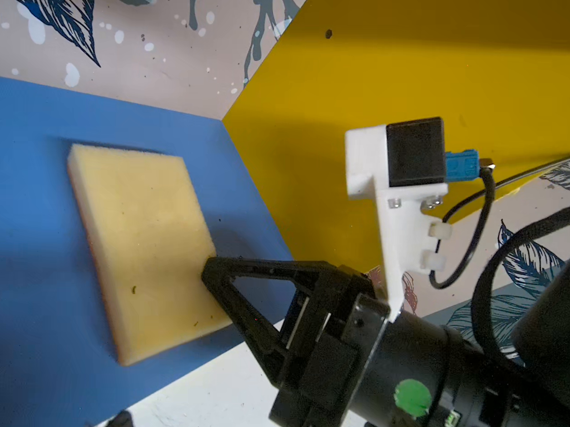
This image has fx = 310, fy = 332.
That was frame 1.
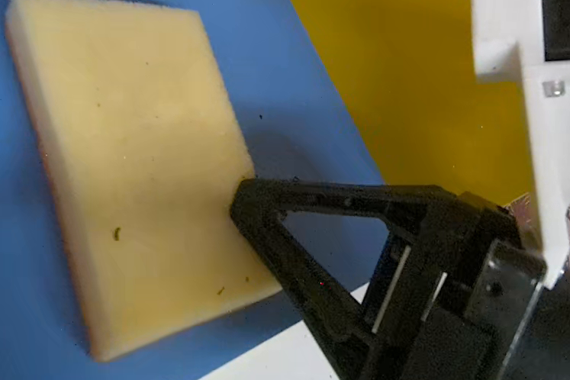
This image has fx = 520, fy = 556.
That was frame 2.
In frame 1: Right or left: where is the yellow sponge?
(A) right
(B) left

B

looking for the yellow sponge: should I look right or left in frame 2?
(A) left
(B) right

A

